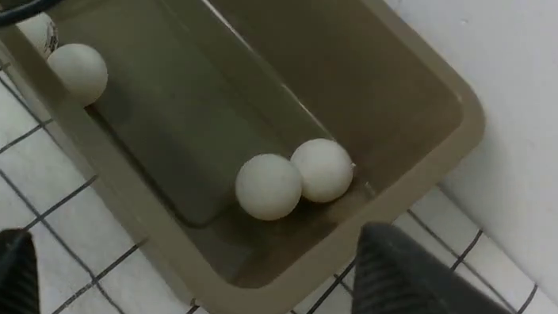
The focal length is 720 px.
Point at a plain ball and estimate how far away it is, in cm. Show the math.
Pixel: (270, 184)
Edges: (235, 187), (301, 187)
Size in pixels = 301 - 235 = 66 px
True size ~ 3.9 cm
Distance from the camera = focal length * true size / size in pixels = 720 * 3.9 / 66 = 42.5 cm
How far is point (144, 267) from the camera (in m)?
0.410
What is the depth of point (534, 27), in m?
0.411
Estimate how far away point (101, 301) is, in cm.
39.1
